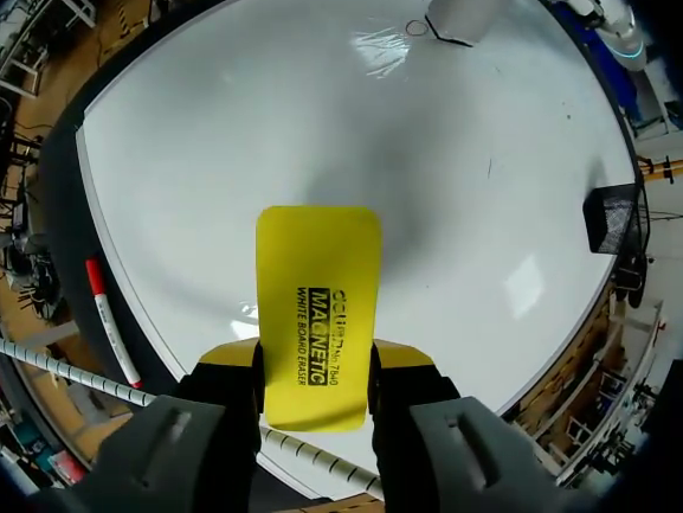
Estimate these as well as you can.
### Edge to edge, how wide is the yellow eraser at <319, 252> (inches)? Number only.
1.9

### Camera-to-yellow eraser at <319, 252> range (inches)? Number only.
3.9

